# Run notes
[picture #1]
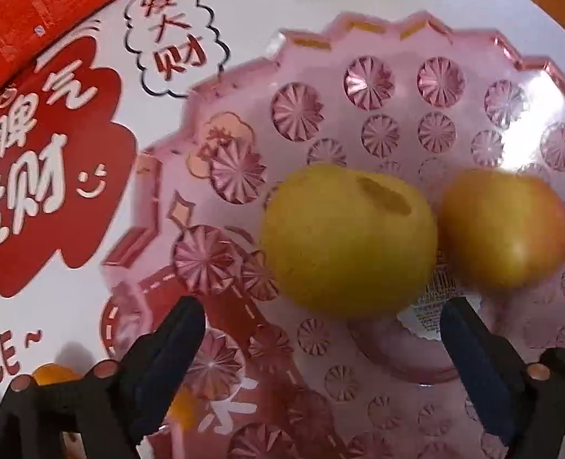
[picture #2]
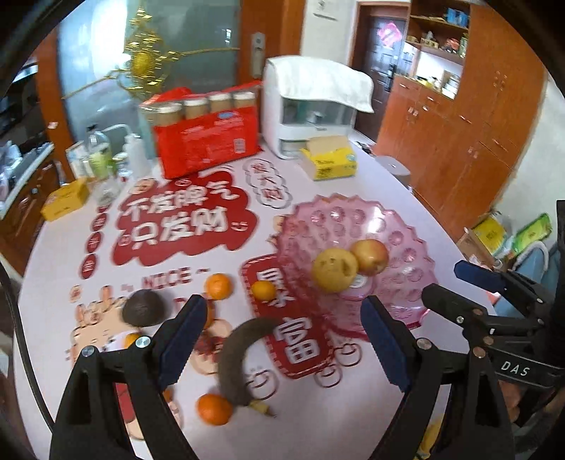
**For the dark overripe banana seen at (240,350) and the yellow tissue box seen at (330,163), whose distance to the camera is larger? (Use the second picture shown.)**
The yellow tissue box

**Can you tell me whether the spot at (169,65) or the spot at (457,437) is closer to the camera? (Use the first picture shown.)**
The spot at (457,437)

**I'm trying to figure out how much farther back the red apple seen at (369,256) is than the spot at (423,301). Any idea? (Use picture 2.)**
188 millimeters

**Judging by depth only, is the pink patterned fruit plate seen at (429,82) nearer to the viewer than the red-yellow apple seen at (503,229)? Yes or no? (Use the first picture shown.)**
No

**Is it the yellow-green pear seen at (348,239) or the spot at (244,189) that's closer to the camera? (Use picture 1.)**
The yellow-green pear seen at (348,239)

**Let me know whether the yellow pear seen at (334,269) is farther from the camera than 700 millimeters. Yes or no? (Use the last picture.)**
No

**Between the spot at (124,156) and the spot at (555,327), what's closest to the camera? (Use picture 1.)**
The spot at (555,327)

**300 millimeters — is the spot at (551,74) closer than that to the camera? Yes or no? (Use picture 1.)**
Yes

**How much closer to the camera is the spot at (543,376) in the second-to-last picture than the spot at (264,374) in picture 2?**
191 millimeters

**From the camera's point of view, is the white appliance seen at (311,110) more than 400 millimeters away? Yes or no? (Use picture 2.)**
Yes

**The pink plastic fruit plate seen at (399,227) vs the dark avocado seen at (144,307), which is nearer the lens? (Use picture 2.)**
The dark avocado

